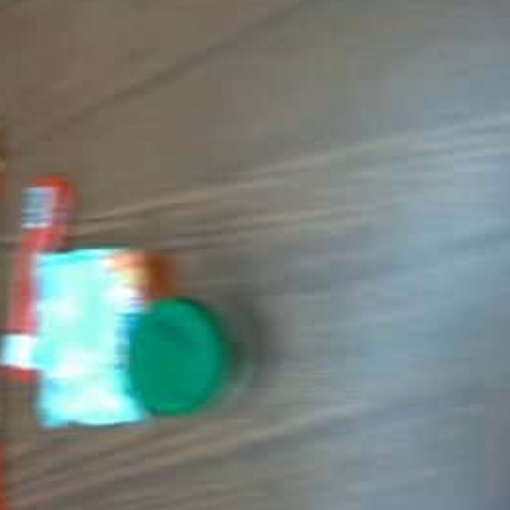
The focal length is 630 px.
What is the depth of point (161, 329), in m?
0.354
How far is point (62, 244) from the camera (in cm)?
49.2
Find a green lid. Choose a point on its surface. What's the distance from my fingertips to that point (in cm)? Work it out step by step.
Where the fingertips would meet: pixel (230, 438), depth ≈ 9.5 cm
Green lid: pixel (180, 364), depth ≈ 34.6 cm
Ahead = object depth − fingertip depth = 34.6 − 9.5 = 25.1 cm
Right of the fingertips ≈ -2.8 cm
Down from the fingertips ≈ 5.1 cm
Total distance = √(ahead² + right² + down²) = √(25.1² + (-2.8)² + 5.1²) = 25.8 cm
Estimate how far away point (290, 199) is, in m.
0.427
